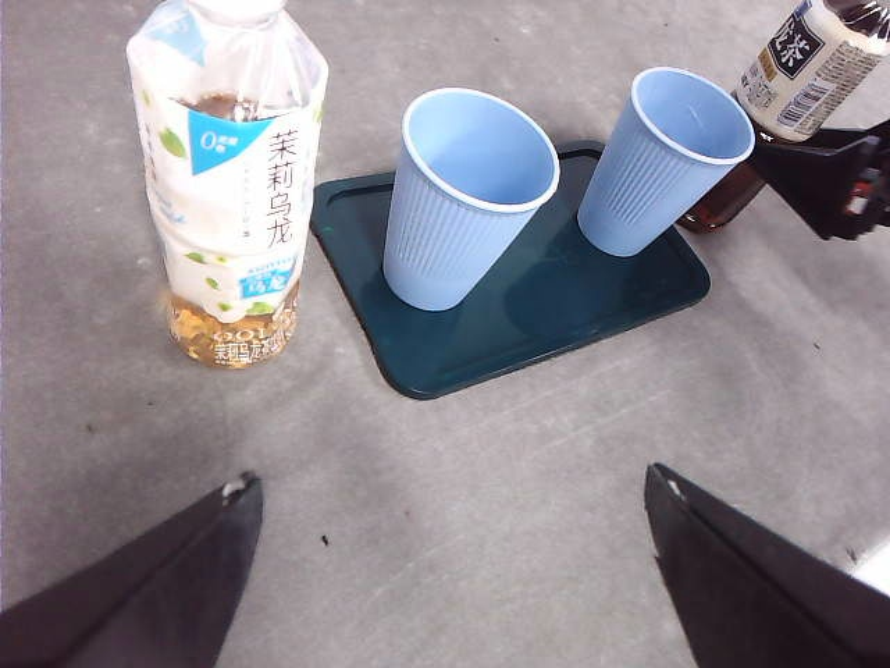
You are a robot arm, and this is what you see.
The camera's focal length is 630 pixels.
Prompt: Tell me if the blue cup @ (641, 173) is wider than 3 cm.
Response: yes

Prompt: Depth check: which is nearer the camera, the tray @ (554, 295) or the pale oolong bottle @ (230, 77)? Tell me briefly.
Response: The pale oolong bottle is the nearer one.

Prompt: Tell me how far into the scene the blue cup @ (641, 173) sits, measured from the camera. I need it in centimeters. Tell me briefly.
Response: The blue cup @ (641, 173) sits about 39.2 cm away.

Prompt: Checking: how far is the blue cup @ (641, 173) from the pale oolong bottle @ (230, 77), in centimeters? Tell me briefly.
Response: The distance is about 26.9 cm.

